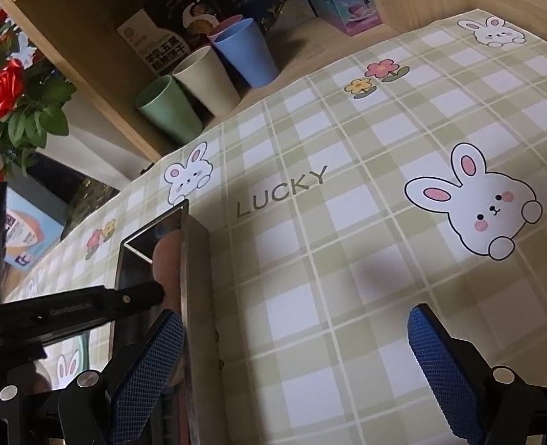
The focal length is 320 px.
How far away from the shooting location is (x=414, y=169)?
0.736 ft

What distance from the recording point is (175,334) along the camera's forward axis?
0.107m

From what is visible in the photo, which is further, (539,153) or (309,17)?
(309,17)

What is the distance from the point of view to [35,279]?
52.6 centimetres

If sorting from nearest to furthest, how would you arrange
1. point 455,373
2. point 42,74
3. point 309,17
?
point 455,373, point 42,74, point 309,17

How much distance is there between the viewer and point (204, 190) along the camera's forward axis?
13.63 inches

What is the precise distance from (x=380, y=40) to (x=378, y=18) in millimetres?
69

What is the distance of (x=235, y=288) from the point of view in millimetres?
247

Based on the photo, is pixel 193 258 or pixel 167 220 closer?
pixel 193 258

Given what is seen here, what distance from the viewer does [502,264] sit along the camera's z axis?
0.153 meters

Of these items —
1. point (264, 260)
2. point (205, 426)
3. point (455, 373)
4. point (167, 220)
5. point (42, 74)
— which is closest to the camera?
point (455, 373)

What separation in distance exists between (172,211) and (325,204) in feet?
0.452

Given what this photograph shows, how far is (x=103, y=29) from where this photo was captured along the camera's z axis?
1.351 ft

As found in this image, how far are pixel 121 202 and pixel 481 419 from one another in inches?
19.39

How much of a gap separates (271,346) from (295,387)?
0.114 ft

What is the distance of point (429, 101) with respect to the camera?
254 mm

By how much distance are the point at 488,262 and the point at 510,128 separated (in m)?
0.125

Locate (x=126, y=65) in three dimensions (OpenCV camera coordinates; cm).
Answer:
(-25.2, -26.6, 44.6)

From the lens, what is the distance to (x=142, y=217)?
384 millimetres

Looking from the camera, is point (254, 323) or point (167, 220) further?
point (167, 220)

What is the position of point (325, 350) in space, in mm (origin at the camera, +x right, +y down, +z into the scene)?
(31, 79, 184)

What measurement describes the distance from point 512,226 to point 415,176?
8.3 centimetres

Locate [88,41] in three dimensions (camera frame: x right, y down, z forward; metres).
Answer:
(-0.281, -0.271, 0.355)
